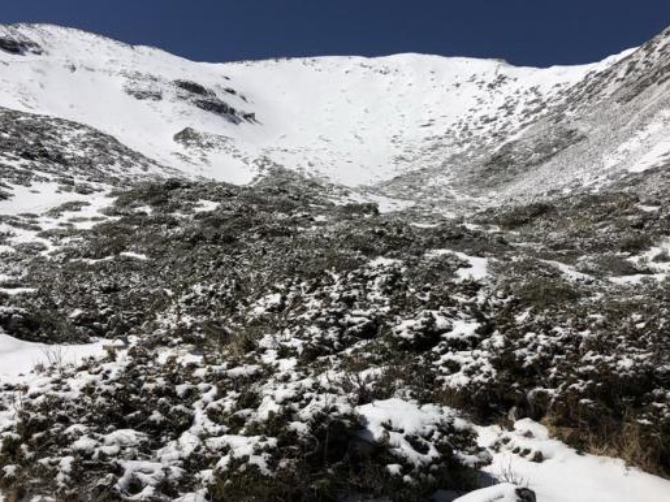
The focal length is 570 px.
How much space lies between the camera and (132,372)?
745 centimetres

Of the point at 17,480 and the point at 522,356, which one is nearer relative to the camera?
the point at 17,480

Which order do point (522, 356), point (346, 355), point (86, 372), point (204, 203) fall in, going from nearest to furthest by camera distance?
1. point (86, 372)
2. point (522, 356)
3. point (346, 355)
4. point (204, 203)

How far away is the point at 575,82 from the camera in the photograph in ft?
254

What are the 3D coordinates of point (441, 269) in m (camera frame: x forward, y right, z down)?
(15.95, 3.00, 0.54)

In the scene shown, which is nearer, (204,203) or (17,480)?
(17,480)

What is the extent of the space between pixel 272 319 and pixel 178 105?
239 ft

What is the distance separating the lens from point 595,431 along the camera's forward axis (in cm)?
767

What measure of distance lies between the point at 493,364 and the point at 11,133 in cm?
4863

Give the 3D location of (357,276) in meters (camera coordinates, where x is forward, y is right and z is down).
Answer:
(14.78, 0.58, 0.67)

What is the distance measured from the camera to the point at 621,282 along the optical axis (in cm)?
1584

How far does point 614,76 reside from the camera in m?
66.7

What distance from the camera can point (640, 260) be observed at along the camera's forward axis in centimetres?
1826

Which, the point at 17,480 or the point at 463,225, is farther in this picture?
the point at 463,225

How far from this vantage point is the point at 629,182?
1359 inches

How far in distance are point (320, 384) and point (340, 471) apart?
137 centimetres

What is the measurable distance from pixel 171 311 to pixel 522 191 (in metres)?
35.9

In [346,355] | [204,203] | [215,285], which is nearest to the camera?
[346,355]

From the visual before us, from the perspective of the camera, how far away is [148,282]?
18.4 m

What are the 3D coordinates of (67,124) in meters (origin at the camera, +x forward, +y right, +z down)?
(57.23, -26.44, -12.47)

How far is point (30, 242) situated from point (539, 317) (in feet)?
72.5

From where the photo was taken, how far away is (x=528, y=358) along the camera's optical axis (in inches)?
348

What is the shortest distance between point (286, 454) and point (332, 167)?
194ft
